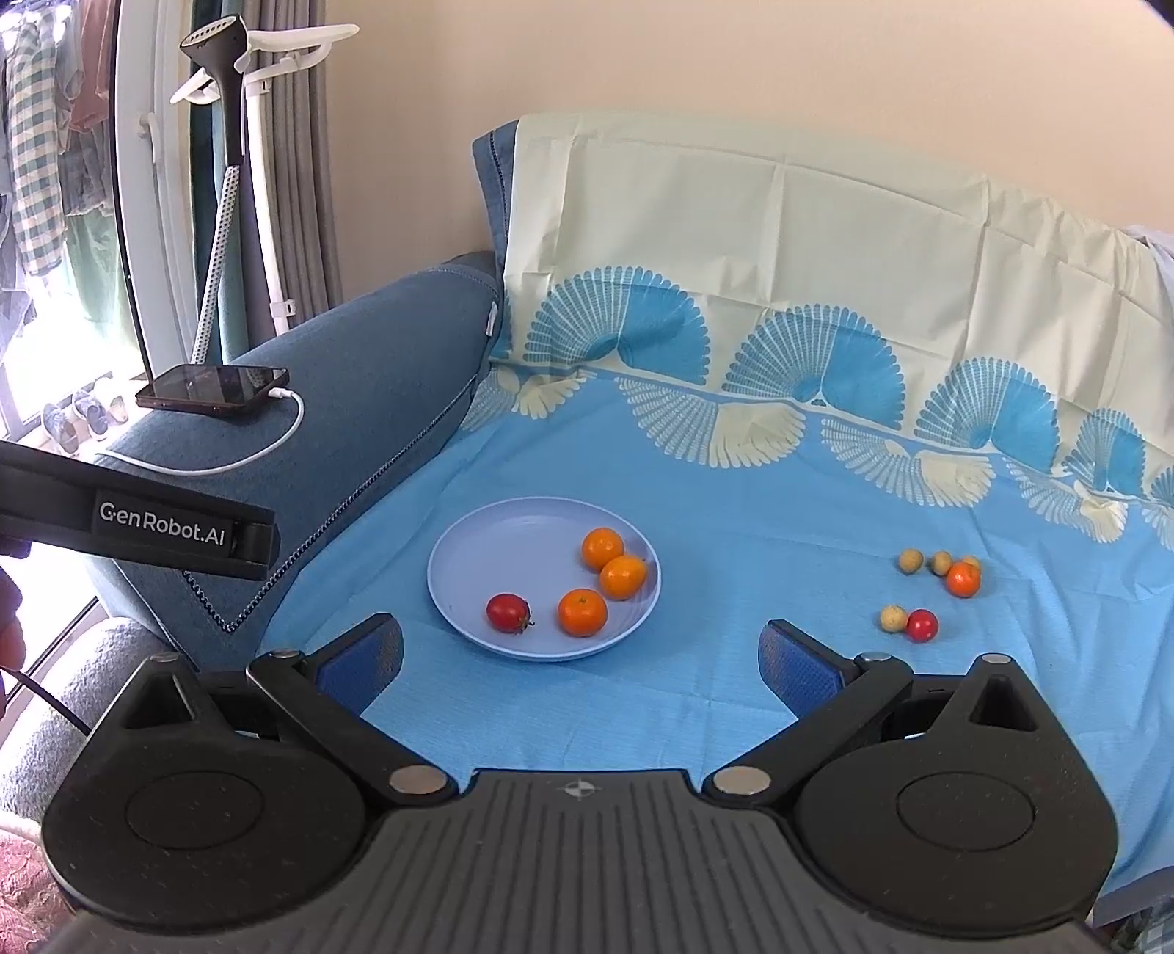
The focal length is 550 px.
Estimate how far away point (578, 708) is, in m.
0.364
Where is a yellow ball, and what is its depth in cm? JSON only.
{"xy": [894, 617], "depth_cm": 41.4}
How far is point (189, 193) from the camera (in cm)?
69.3
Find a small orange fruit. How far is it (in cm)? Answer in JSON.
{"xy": [601, 548], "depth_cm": 46.7}
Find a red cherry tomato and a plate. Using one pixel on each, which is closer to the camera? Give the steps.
Red cherry tomato: at (507, 610), depth ≈ 40.8 cm
Plate: at (519, 544), depth ≈ 49.4 cm
Compare the depths: 40.8 < 49.4
Answer: red cherry tomato
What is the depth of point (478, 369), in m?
0.744
